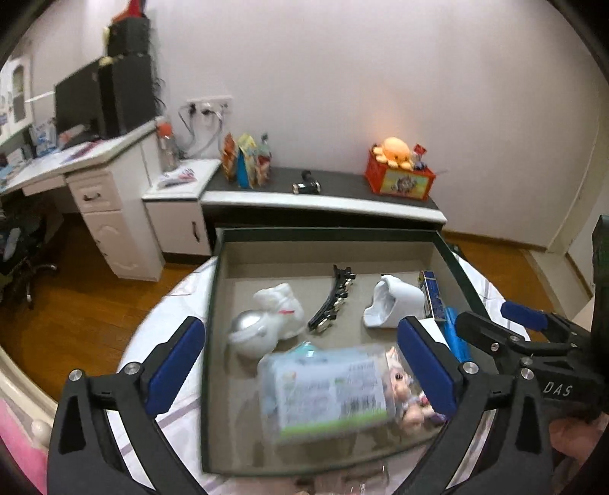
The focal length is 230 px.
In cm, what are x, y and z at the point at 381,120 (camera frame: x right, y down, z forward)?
(43.5, -68.5, 103.9)

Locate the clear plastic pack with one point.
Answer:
(327, 393)

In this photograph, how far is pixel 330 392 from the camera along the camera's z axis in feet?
0.419

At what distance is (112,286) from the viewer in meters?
1.011

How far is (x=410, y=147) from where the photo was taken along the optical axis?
113.1 cm

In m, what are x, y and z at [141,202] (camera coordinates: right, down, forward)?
(-0.730, -0.225, 0.897)

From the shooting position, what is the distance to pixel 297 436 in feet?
0.356

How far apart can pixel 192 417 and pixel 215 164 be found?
1192 millimetres

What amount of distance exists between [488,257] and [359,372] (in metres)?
2.054

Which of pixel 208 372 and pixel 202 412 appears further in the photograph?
pixel 208 372

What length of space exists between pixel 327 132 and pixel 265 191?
466 mm

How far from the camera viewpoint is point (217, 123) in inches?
40.53

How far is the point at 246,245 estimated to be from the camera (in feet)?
0.866

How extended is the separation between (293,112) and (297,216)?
542mm

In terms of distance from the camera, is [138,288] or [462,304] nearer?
[462,304]

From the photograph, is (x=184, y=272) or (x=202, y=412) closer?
(x=202, y=412)

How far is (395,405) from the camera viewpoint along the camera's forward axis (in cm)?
14.0

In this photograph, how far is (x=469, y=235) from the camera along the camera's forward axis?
158.1cm
